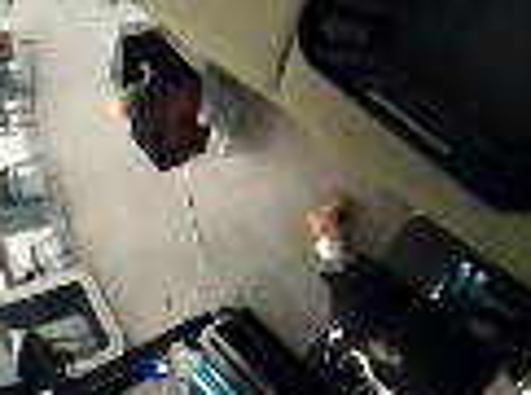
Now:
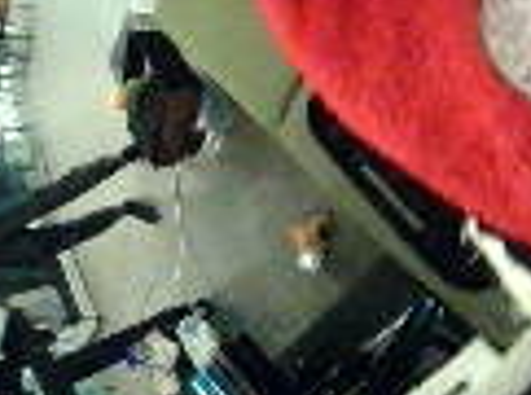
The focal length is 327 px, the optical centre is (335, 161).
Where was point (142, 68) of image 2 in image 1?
[141, 71]
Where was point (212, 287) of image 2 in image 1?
[235, 290]
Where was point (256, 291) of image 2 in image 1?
[279, 288]
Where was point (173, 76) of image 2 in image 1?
[172, 73]
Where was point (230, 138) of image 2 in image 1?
[237, 132]
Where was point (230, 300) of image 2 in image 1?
[253, 301]
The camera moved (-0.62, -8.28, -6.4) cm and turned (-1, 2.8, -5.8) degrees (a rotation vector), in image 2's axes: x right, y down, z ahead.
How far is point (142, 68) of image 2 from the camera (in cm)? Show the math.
Match in image 1: (141, 71)
Lens distortion: too large to triangulate
Depth ~ 123.1 cm
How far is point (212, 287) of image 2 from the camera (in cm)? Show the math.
Match in image 1: (235, 290)
Lens distortion: too large to triangulate
Depth ~ 153.1 cm
